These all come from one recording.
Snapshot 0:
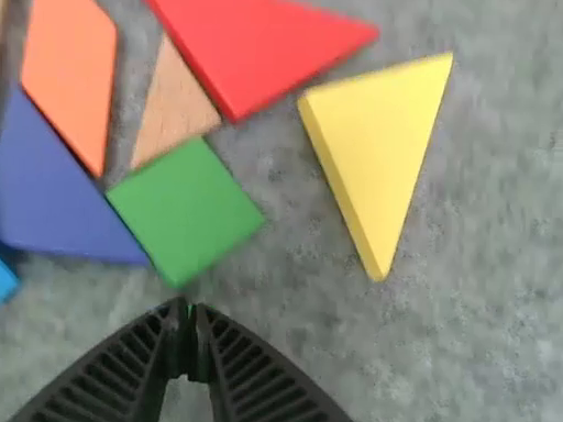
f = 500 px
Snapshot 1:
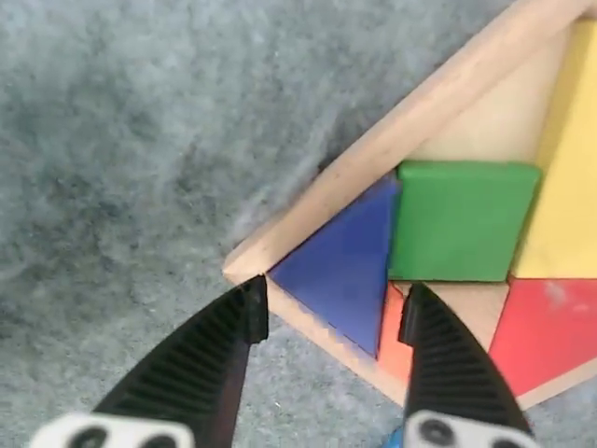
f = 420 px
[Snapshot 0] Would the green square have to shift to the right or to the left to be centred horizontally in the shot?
right
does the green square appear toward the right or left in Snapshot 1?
right
